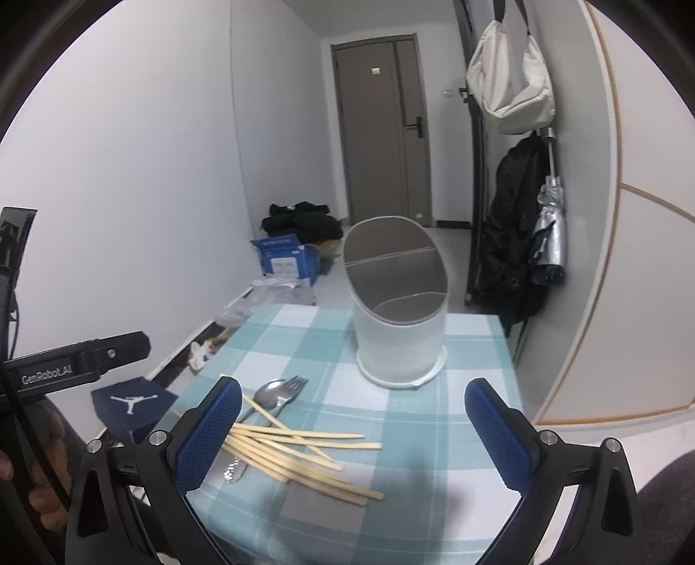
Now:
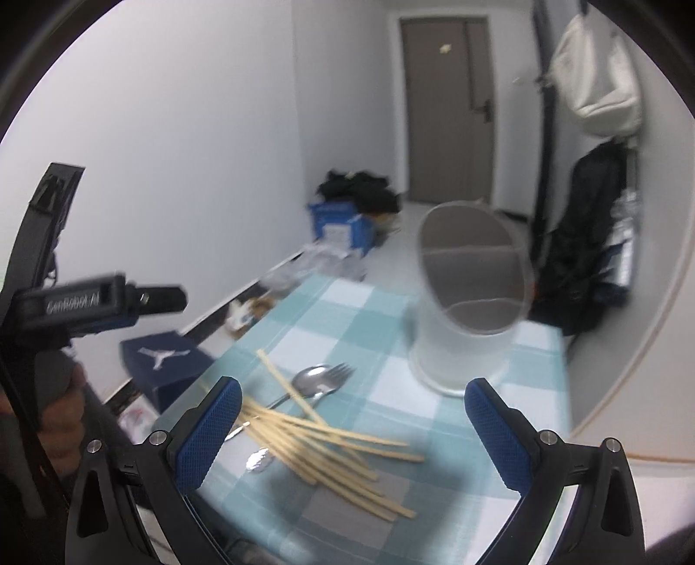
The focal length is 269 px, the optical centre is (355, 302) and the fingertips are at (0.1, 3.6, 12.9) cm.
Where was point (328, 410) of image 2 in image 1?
[289, 417]
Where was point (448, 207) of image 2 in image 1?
[371, 221]
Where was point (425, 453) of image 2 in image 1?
[381, 440]
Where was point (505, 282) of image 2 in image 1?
[428, 278]
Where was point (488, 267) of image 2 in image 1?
[410, 268]
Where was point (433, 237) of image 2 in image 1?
[357, 250]
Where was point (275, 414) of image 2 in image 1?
[243, 427]
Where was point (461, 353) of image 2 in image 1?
[395, 346]
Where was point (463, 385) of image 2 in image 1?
[406, 377]
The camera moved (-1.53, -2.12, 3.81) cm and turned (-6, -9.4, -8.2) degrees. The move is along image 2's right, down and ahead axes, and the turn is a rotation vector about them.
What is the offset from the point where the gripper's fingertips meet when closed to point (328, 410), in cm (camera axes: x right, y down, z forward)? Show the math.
In image 1: (289, 417)
Lens distortion: too large to triangulate
Estimated depth ≈ 26.6 cm
Right of the camera ≈ -2.9 cm
Down from the camera ≈ 11.4 cm
Offset = (right, down, depth) - fingertips = (-2.9, 11.4, 26.6) - (0.1, 3.6, 12.9) = (-3.0, 7.8, 13.7) cm
Between the fingers? no
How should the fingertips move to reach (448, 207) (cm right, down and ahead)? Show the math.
In image 1: (371, 221)
Lens distortion: too large to triangulate
Estimated depth ≈ 24.6 cm
Right of the camera ≈ 9.3 cm
Down from the camera ≈ -9.5 cm
Offset = (right, down, depth) - fingertips = (9.3, -9.5, 24.6) - (0.1, 3.6, 12.9) = (9.2, -13.1, 11.7) cm
Between the fingers? no
